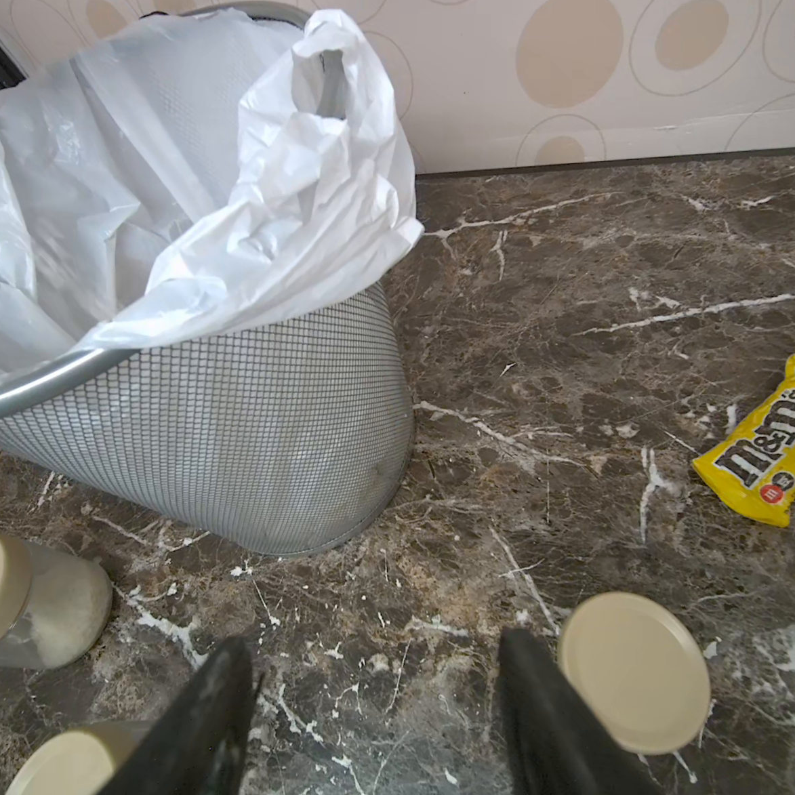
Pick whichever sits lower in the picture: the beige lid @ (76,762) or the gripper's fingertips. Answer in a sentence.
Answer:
The beige lid @ (76,762) is lower in the picture.
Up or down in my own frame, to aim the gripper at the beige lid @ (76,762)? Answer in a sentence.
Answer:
To aim directly at the beige lid @ (76,762), the end effector must shift, in its own frame, down.
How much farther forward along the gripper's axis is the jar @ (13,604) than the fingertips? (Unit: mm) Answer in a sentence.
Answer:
The axial distance from the jaws to the jar @ (13,604) is 165 millimetres.
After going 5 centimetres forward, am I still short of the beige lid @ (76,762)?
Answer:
Yes
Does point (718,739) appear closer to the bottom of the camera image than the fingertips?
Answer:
Yes.
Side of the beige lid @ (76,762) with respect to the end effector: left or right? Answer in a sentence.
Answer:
With respect to the fingers, the beige lid @ (76,762) is located on the left.
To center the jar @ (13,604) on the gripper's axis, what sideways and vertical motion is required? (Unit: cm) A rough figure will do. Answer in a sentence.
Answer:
In the gripper's own frame, pointing the fingers straight at the jar @ (13,604) calls for a shift of 26 centimetres left and 18 centimetres down.
